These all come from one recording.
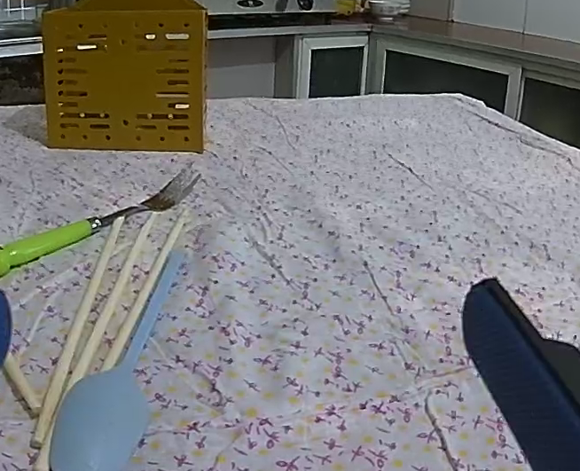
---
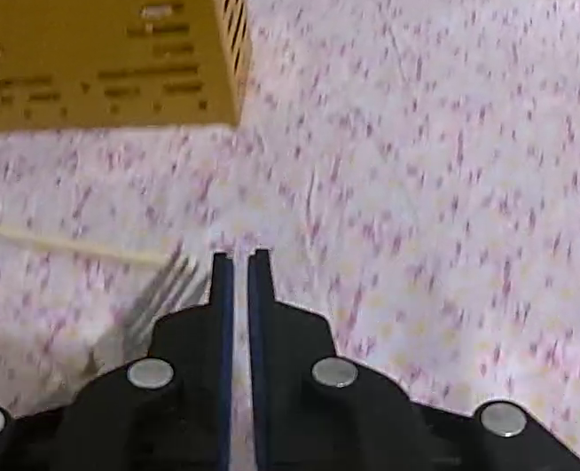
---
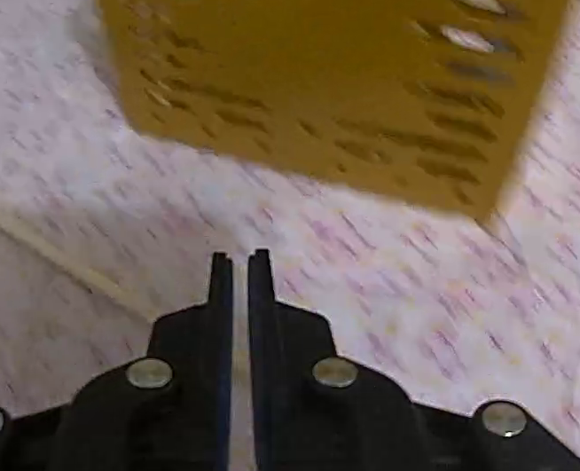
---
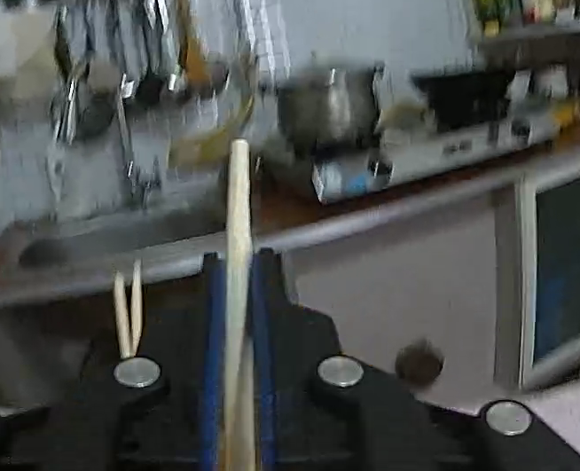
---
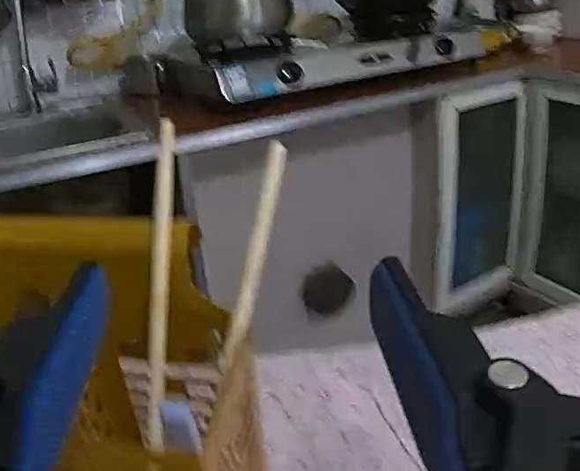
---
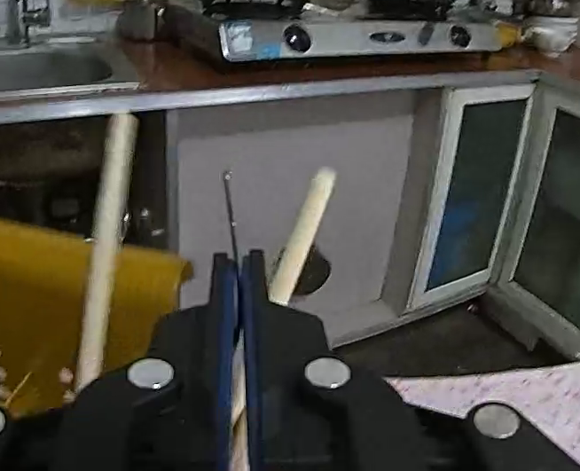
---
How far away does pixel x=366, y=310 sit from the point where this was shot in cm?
About 139.4 centimetres

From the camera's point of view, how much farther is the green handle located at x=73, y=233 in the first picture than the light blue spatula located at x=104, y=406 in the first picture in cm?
About 12.7 centimetres

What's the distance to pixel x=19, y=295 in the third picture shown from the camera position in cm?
About 17.3 centimetres

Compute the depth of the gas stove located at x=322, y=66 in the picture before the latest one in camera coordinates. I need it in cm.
About 104.0 centimetres

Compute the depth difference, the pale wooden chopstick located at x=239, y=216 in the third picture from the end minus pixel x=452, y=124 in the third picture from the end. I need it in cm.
About -125.5 centimetres

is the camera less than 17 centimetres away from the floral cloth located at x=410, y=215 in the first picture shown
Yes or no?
No

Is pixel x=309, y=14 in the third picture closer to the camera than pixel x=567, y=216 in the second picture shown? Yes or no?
Yes

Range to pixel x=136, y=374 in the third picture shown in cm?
About 8.1 centimetres

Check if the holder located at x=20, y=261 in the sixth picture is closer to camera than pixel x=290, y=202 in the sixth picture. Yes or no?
Yes

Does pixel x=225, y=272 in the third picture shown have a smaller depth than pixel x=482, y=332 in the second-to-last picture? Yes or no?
Yes

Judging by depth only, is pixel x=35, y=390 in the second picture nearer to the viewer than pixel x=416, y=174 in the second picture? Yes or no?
Yes

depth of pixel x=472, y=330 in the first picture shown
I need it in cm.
About 10.9 centimetres

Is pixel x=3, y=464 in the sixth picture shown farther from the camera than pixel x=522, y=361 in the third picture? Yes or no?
No

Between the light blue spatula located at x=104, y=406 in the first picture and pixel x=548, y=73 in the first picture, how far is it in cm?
About 138.6 centimetres

